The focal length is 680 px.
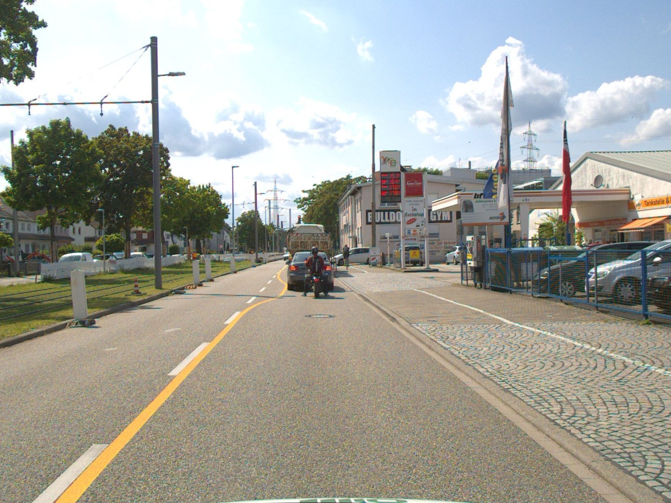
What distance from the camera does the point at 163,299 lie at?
23.6 m

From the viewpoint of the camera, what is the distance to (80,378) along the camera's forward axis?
8.13m

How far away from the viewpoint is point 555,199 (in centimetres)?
4689

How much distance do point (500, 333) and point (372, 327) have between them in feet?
8.93

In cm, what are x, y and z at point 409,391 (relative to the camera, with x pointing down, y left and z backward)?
(146, -80, -741)

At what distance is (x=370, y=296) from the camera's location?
2178 cm

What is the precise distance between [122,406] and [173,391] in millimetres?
839

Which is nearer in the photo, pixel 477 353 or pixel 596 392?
pixel 596 392

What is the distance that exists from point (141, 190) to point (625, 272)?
154 ft

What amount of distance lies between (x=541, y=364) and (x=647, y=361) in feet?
4.17

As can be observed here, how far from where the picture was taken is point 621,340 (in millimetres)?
10326

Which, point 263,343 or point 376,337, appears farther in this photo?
point 376,337

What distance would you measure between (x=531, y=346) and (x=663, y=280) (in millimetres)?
3582

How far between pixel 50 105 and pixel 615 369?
1027 inches

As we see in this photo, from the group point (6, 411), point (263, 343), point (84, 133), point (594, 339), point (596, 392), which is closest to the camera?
point (6, 411)

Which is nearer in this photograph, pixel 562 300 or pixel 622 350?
pixel 622 350

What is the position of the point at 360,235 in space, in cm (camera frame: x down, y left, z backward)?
(-161, -263, -7107)

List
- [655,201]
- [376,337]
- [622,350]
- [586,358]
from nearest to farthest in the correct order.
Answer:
[586,358], [622,350], [376,337], [655,201]

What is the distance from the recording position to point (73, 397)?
710cm

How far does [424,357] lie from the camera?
975 cm

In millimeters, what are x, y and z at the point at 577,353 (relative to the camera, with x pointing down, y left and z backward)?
(1324, -3298, -9343)

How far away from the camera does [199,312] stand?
17.3m

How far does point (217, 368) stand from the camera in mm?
8715
